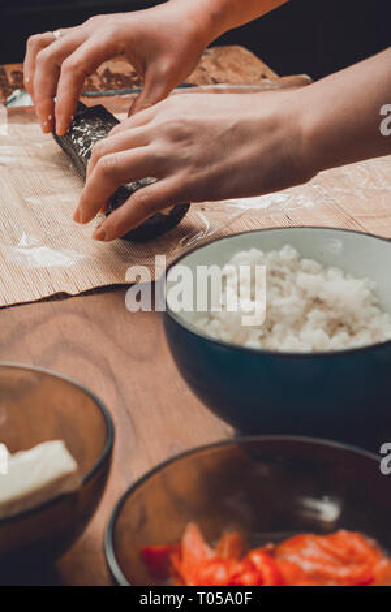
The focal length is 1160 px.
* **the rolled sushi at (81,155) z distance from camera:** 32.4 inches.
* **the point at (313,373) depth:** 20.8 inches.
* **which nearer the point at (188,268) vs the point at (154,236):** The point at (188,268).
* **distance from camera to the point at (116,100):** 40.1 inches.
